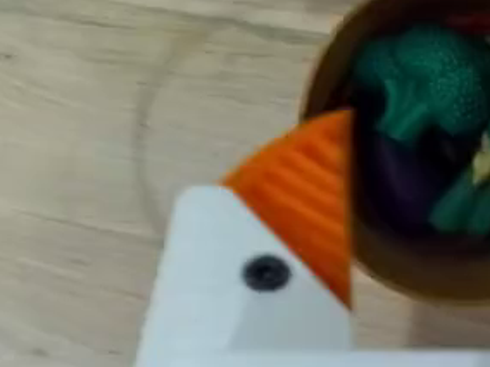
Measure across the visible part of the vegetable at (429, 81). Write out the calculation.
Physical size ~ 4.9 cm
Edge pixels: (417, 26), (439, 126)
Apparent size = sqrt((439 - 417)**2 + (126 - 26)**2) = 102 px
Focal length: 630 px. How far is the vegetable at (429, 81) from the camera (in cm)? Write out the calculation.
Depth = focal length * physical size / apparent size = 630 * 4.9 / 102 = 30.3 cm
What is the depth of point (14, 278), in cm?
40.4
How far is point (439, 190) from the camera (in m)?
0.324
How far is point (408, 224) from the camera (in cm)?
32.7
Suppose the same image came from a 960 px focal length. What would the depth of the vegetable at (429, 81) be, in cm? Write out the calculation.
Depth = focal length * physical size / apparent size = 960 * 4.9 / 102 = 46.1 cm
